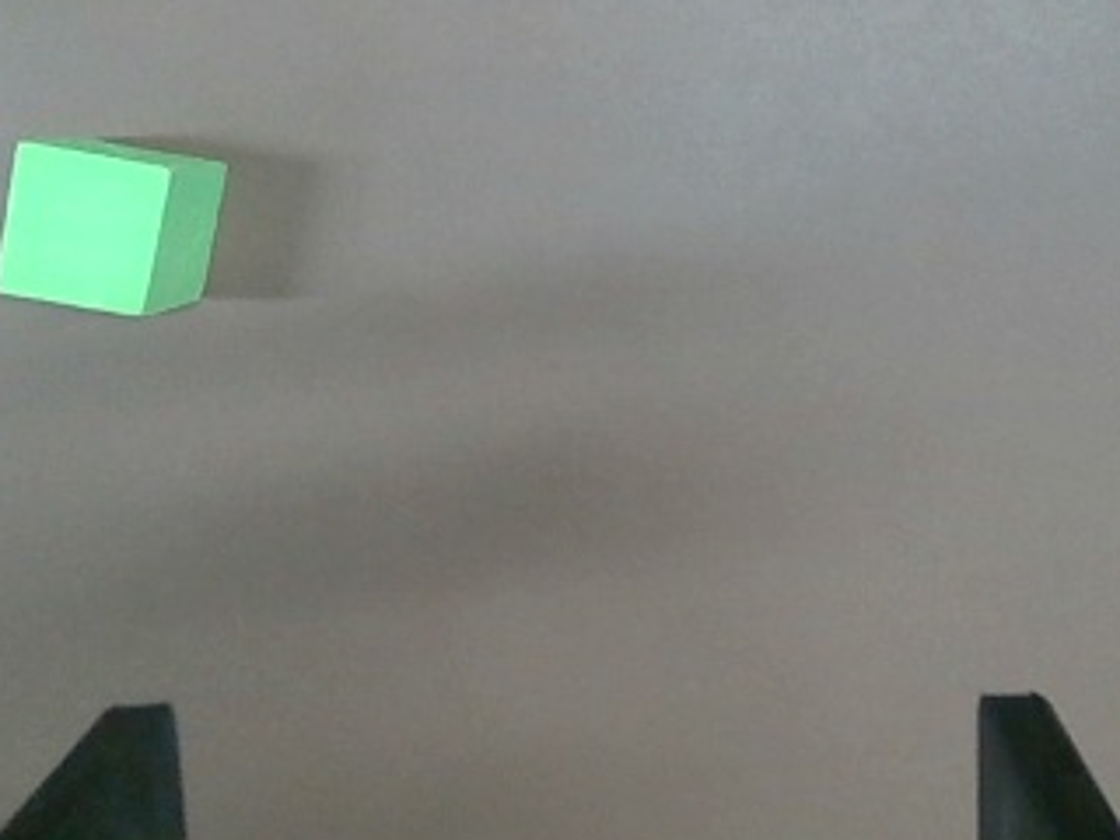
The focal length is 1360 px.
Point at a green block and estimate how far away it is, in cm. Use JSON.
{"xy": [110, 225], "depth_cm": 49.9}
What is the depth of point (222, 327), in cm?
57.4
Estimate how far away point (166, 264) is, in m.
0.514
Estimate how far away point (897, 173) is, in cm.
55.8
